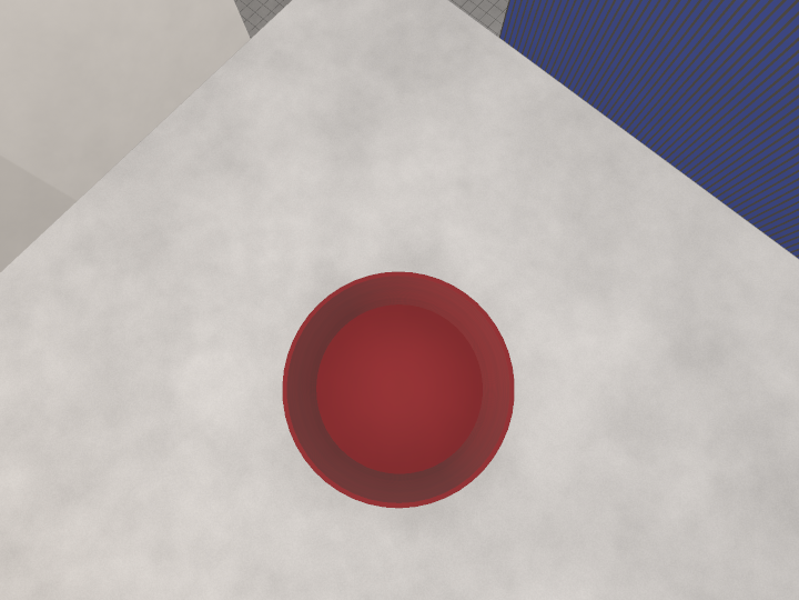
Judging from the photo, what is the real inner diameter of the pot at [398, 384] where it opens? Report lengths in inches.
4.2

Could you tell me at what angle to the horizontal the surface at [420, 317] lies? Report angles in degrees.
0

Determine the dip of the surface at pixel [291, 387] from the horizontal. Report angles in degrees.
85

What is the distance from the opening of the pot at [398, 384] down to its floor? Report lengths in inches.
2.2

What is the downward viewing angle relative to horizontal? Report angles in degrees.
79

